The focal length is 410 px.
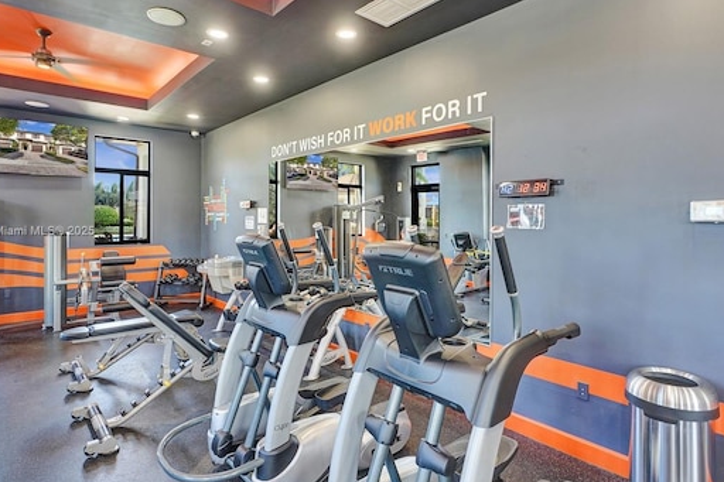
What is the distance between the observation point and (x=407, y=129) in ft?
11.8

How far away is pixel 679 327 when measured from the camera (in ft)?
7.25

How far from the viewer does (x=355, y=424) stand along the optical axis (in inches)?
64.9

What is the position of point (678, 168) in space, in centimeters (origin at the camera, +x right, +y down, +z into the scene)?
(169, -39, 219)

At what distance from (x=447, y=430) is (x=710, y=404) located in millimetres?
1546

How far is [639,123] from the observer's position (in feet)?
7.57

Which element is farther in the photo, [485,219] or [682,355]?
[485,219]

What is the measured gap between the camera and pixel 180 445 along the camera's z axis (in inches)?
107

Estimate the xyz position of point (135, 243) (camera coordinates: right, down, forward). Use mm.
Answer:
(-3727, 39, 6853)

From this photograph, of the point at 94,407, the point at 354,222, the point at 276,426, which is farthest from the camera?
the point at 354,222

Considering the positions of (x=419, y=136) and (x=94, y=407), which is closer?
(x=94, y=407)

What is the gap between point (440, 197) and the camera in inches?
150

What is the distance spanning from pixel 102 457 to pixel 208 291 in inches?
182

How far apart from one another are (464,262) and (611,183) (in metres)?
1.33

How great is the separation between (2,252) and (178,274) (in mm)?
2315

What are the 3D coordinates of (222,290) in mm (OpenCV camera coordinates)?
(-1936, 683, 5809)

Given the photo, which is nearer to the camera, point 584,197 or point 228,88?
point 584,197

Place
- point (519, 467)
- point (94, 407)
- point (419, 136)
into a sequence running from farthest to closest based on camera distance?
point (419, 136)
point (94, 407)
point (519, 467)

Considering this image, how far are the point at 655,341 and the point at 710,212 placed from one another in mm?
745

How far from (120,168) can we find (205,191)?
4.32 ft

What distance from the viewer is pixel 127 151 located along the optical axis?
22.4 ft

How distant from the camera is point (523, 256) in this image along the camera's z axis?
9.36 feet

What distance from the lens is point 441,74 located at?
129 inches
